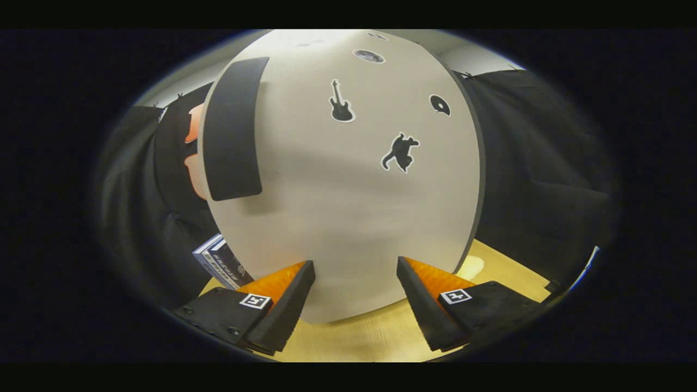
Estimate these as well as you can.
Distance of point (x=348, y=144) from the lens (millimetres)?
138
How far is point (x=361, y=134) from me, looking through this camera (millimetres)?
140
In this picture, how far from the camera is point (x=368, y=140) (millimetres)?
144
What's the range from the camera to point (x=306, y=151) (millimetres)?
128
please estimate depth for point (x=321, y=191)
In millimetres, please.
141
